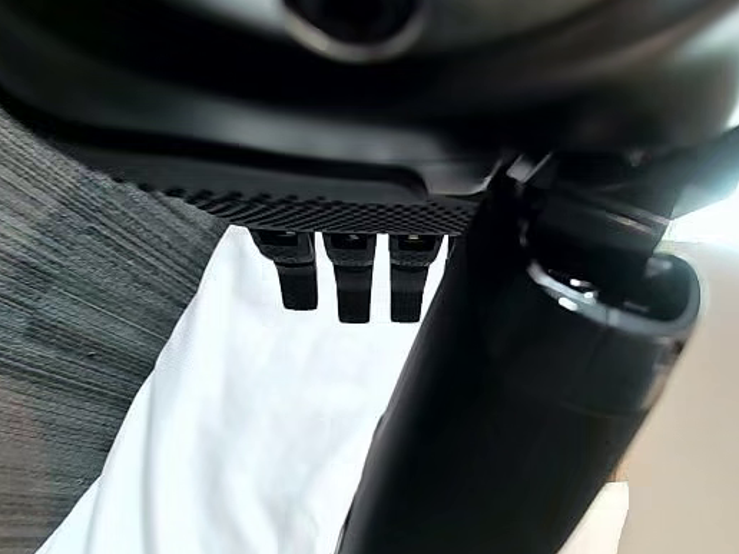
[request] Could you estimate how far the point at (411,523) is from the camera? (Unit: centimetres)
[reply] 7.7
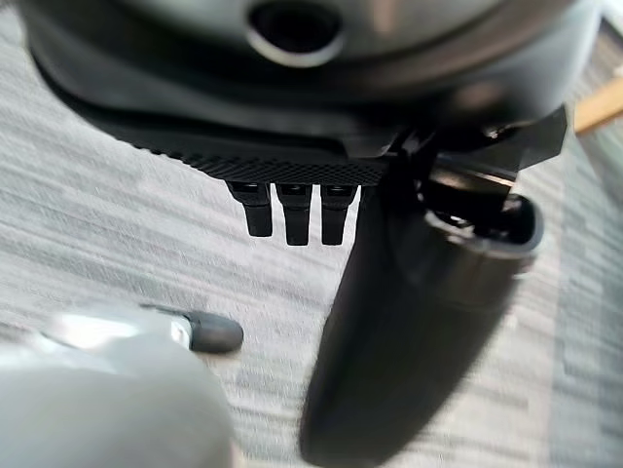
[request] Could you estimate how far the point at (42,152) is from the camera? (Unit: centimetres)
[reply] 50.0
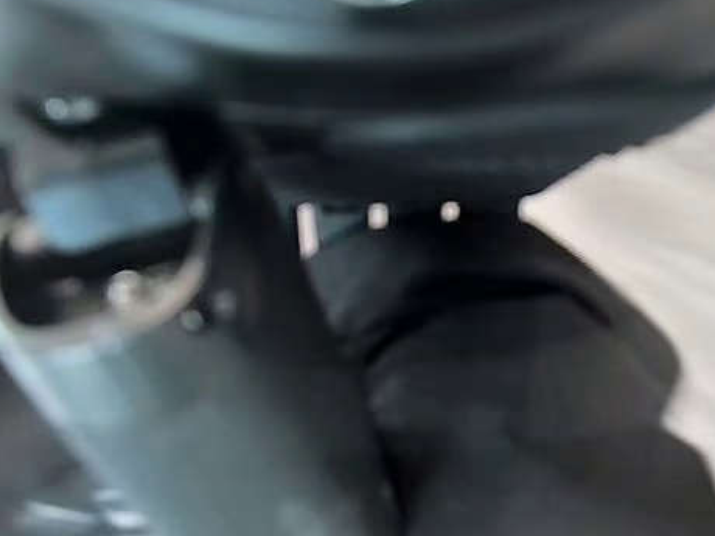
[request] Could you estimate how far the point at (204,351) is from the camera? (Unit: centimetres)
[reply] 5.9
